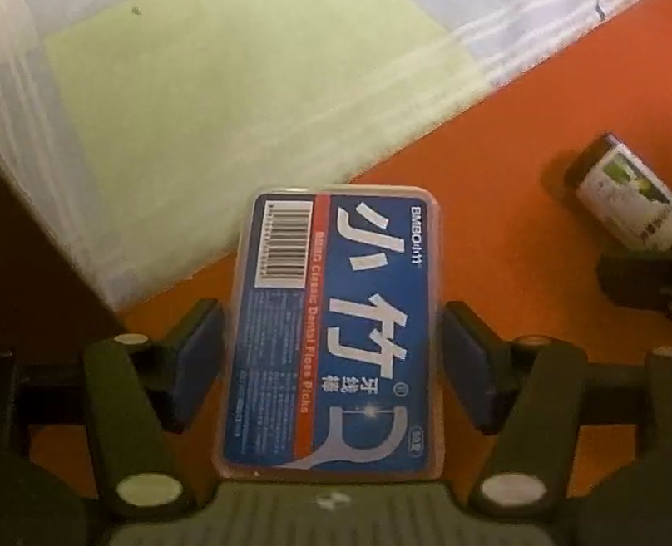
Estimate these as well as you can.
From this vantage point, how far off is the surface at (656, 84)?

22.4 cm

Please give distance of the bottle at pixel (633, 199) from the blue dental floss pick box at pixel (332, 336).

10.5 cm

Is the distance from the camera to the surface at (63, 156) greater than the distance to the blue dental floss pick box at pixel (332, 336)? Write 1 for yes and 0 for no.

1

